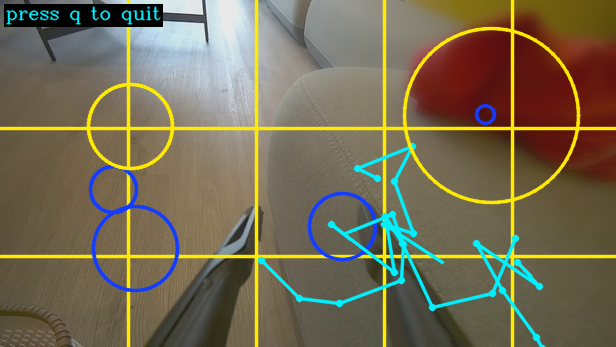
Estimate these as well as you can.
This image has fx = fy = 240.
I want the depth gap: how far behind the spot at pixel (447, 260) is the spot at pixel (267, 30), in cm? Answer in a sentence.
The spot at pixel (267, 30) is more remote from the camera than the spot at pixel (447, 260) by 154.6 centimetres.

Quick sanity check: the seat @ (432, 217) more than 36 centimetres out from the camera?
no

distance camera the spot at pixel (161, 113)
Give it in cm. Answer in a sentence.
The camera sees the spot at pixel (161, 113) at a depth of 79.1 centimetres.

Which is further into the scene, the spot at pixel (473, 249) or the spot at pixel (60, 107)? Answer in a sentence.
Comparing the spot at pixel (60, 107) and the spot at pixel (473, 249), the more distant object is the spot at pixel (60, 107).

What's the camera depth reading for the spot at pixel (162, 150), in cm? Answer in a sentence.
Measured from the camera, the spot at pixel (162, 150) is 66.2 centimetres away.

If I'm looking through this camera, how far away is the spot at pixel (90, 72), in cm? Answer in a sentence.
From where the picture was taken, the spot at pixel (90, 72) is about 91.2 centimetres away.

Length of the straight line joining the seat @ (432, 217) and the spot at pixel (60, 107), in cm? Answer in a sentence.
Measured point to point, the seat @ (432, 217) and the spot at pixel (60, 107) are 106.4 centimetres apart.

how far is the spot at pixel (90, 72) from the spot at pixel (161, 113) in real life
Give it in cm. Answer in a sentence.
The distance separating the spot at pixel (161, 113) and the spot at pixel (90, 72) is roughly 42.8 centimetres.

